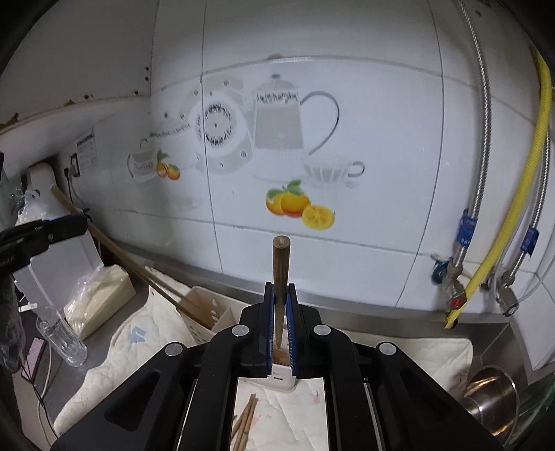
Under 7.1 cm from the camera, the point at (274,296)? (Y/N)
N
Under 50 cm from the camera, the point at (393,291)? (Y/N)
Y
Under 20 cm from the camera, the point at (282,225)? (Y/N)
N
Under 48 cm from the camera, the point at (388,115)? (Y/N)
Y
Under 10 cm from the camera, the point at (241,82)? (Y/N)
N
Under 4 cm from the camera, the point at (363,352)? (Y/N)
N
